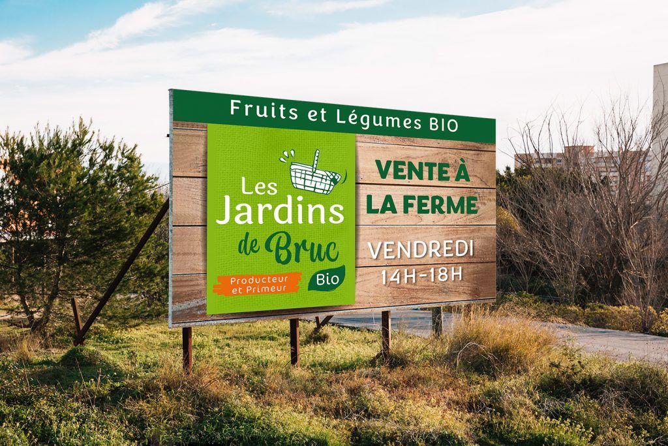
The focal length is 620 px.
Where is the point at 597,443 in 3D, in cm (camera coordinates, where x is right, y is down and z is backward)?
(229, 192, -539)

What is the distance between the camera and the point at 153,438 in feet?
17.0

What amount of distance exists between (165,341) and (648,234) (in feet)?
35.7

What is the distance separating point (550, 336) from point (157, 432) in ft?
17.0

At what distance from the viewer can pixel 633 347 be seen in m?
9.52

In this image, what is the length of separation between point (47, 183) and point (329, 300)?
547 cm

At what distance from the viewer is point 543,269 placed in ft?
54.5

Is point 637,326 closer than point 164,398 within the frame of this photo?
No

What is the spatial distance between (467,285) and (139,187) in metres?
5.93

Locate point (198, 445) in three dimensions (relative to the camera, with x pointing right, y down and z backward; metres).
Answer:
(-1.13, 1.86, -5.17)

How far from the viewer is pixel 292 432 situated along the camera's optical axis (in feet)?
17.1

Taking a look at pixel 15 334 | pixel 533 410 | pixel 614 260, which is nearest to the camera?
pixel 533 410

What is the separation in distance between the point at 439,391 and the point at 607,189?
9939mm

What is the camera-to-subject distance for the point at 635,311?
1220 cm

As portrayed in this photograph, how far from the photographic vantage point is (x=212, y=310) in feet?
21.8

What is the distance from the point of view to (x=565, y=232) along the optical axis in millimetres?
15047

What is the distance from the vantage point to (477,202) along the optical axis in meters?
8.39

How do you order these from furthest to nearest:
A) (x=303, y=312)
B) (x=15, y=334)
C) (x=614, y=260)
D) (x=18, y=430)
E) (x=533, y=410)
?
(x=614, y=260) → (x=15, y=334) → (x=303, y=312) → (x=533, y=410) → (x=18, y=430)

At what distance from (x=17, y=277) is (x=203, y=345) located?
3.28m

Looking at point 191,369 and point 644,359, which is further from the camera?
point 644,359

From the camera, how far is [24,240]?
10.1m

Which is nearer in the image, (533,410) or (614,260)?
(533,410)

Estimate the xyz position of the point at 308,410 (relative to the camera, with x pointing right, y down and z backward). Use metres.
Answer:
(-0.24, 1.76, -5.82)
